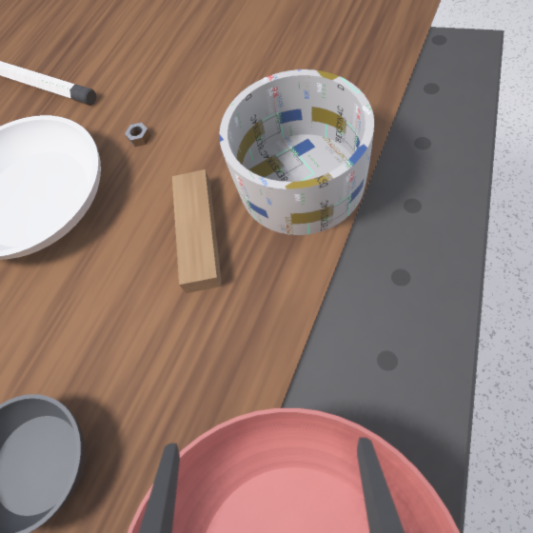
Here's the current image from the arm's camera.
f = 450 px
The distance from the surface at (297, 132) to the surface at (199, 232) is 8.7 cm.
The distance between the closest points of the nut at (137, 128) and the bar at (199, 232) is 4.4 cm.
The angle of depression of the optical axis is 63 degrees.
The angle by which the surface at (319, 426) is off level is 69 degrees.
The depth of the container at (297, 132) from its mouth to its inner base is 4.2 cm.
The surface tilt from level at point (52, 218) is 0 degrees.
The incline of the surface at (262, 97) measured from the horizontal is 89 degrees.
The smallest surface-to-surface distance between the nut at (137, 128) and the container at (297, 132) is 6.9 cm.
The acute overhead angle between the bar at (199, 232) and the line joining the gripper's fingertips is 83 degrees.
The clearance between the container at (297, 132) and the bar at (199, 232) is 1.6 cm.
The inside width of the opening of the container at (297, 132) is 6.7 cm.
